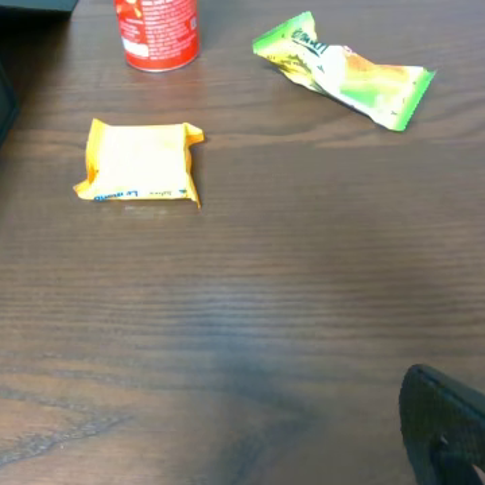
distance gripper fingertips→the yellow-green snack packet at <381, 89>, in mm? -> 285mm
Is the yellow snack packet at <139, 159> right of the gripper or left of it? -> Left
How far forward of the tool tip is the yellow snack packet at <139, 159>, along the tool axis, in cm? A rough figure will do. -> 20cm
